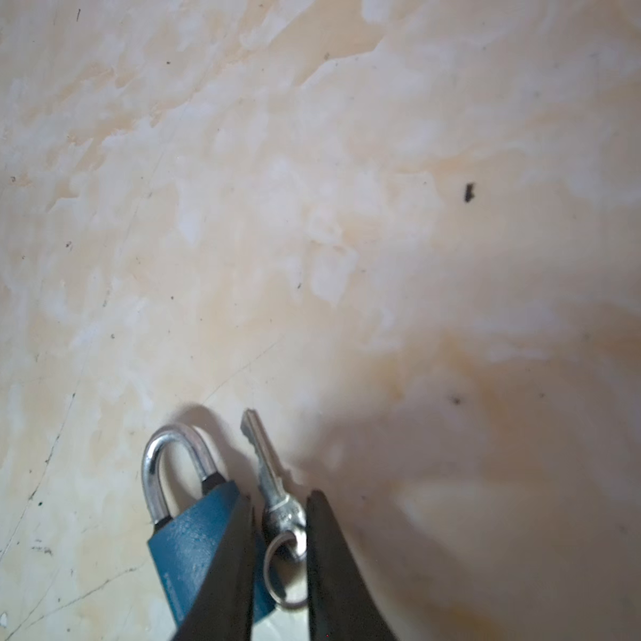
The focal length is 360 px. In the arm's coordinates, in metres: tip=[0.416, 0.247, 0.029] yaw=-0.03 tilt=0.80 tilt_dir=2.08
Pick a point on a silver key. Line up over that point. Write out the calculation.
Silver key: at (274, 524)
Going straight down, the gripper lands at: (297, 501)
Offset right in the image ≈ -0.006 m
Offset up in the image ≈ -0.006 m
Image right, in the arm's axes = (cos(yaw), sin(yaw)) = (cos(-0.03), sin(-0.03)) = (1.000, -0.030)
Image up, in the arm's axes = (-sin(yaw), cos(yaw)) = (0.030, 1.000)
Move = offset right × image right + offset up × image up = -0.006 × (1.000, -0.030) + (-0.006) × (0.030, 1.000) = (-0.006, -0.006) m
New position = tip + move = (0.416, 0.247) + (-0.006, -0.006) = (0.410, 0.241) m
Distance to move = √((-0.006)² + (-0.006)²) = 0.008 m
Lined up to begin with (within 0.02 m)? 0.008 < 0.02, so yes
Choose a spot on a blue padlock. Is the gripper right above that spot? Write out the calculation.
Blue padlock: at (185, 539)
Going straight down, the gripper lands at: (297, 501)
Offset right in the image ≈ -0.032 m
Offset up in the image ≈ -0.011 m
Image right, in the arm's axes = (cos(yaw), sin(yaw)) = (cos(-0.03), sin(-0.03)) = (1.000, -0.030)
Image up, in the arm's axes = (-sin(yaw), cos(yaw)) = (0.030, 1.000)
Move = offset right × image right + offset up × image up = -0.032 × (1.000, -0.030) + (-0.011) × (0.030, 1.000) = (-0.032, -0.010) m
New position = tip + move = (0.416, 0.247) + (-0.032, -0.010) = (0.384, 0.237) m
Distance to move = √((-0.032)² + (-0.010)²) = 0.034 m
Lined up (within 0.02 m)? 0.034 ≥ 0.02, so no
